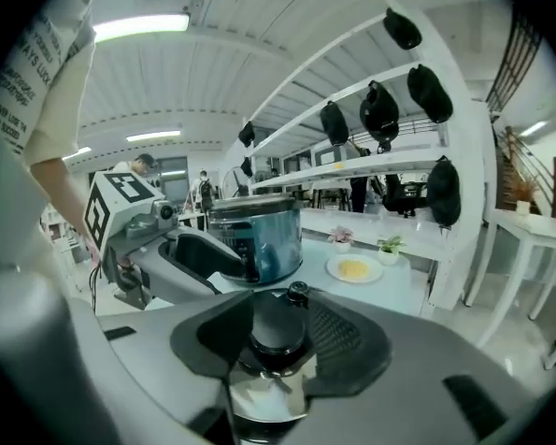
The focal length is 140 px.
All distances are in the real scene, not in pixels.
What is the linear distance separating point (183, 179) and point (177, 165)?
530mm

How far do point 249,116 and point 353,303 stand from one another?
4.051m

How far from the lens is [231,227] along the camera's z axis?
0.892 ft

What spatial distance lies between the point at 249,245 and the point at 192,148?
5.310m

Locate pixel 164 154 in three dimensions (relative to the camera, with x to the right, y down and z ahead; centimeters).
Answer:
(-364.1, -218.4, 362.4)

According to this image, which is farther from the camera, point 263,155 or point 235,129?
point 235,129

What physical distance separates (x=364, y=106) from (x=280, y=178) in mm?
876

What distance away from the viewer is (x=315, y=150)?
1.074m

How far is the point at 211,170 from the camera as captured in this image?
14.532ft

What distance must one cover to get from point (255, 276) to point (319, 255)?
0.267m

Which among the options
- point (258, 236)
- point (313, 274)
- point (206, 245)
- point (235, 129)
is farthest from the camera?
point (235, 129)

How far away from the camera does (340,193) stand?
329.8 cm

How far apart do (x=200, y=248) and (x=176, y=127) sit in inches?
165.19

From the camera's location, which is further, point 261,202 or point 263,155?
point 263,155

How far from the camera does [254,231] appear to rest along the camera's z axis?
10.76 inches

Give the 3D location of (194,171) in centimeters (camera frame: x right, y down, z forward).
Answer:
(-275.5, -169.0, 419.0)

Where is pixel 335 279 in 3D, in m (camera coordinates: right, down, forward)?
(0.144, 0.146, 0.328)

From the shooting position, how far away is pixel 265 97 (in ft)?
7.593

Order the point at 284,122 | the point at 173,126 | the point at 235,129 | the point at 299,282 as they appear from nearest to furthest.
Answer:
the point at 299,282, the point at 284,122, the point at 173,126, the point at 235,129

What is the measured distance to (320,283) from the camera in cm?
32.2

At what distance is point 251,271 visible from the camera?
28.8 centimetres

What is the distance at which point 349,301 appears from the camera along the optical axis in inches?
2.78

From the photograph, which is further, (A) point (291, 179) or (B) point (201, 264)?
(A) point (291, 179)
